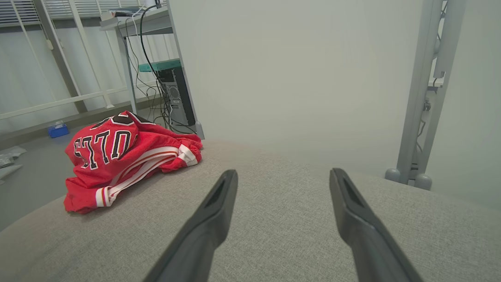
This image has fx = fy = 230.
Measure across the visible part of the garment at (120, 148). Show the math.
Physical span ≈ 12.4 cm
Edge pixels: (105, 118), (137, 182)
Span in pixels = √((137 − 105)² + (182 − 118)²) = 72 px
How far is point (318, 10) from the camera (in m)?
0.58
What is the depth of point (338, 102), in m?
0.66
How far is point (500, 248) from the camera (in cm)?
23.5
